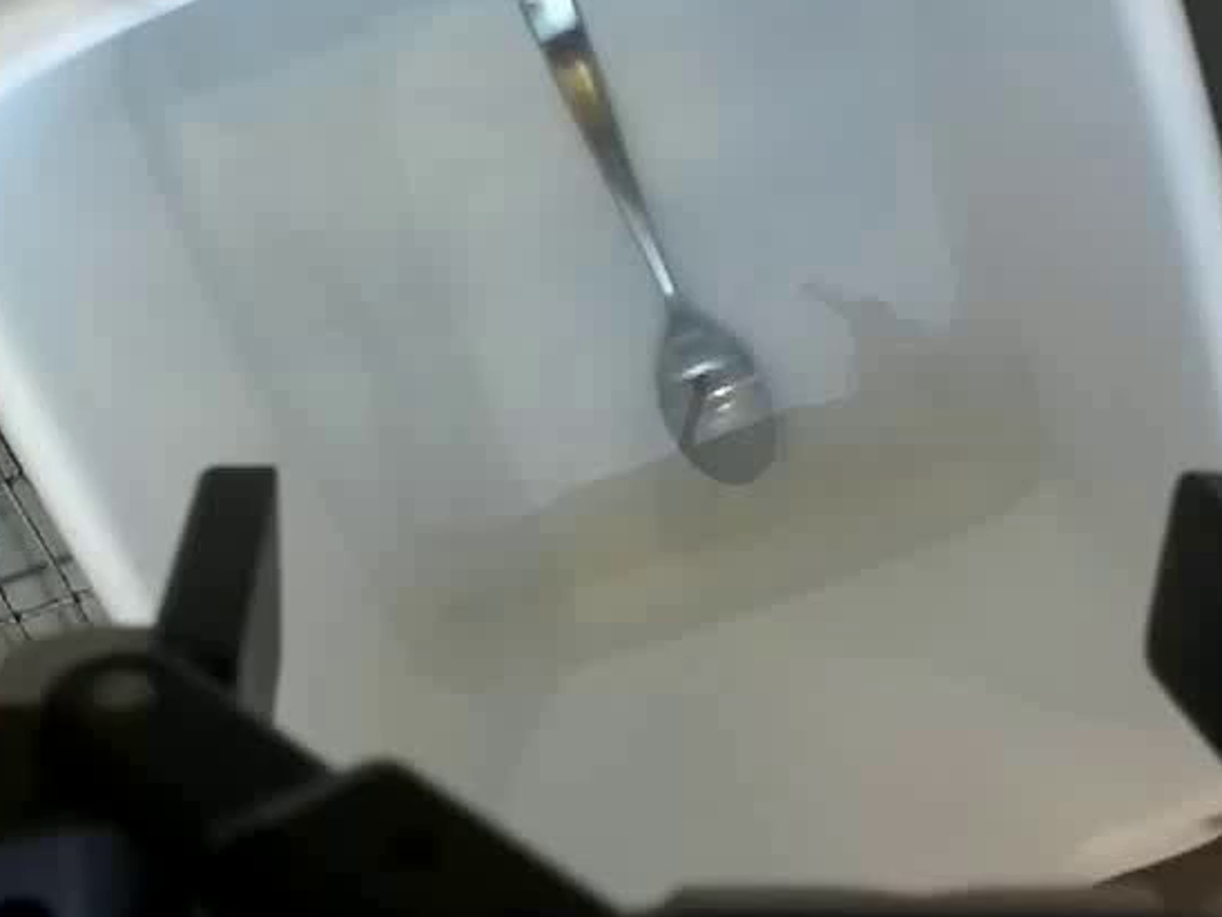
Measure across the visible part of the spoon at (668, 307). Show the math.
Actual size ≈ 20.0 cm
Opposite edges: (519, 9), (753, 478)
Size in the image = √((753 - 519)² + (478 - 9)²) = 524 px
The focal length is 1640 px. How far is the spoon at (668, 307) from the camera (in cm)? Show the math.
Distance = focal length · actual size / size in the image = 1640 · 20.0 / 524 = 62.6 cm
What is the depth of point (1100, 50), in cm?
41.3
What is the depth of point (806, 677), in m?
0.60
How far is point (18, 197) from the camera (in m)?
0.44
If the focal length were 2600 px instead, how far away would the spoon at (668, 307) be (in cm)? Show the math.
Distance = focal length · actual size / size in the image = 2600 · 20.0 / 524 = 99.2 cm
